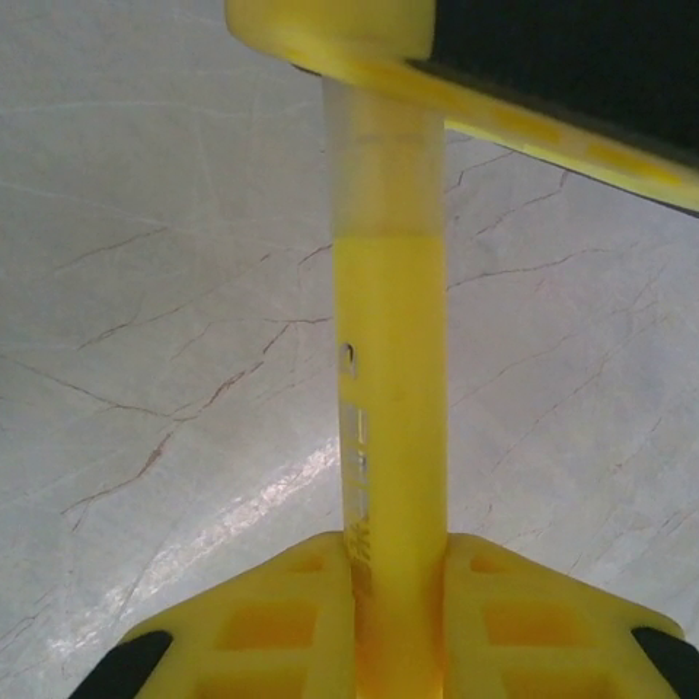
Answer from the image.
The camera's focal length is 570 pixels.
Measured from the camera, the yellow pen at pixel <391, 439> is 0.08 m away.
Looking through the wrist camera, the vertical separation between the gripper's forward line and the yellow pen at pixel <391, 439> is 0.03 m up.
